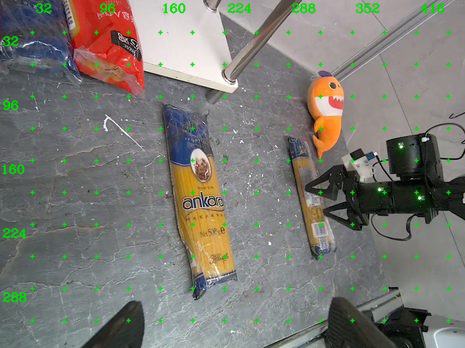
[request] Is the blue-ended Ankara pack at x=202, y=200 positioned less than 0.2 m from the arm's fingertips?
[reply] No.
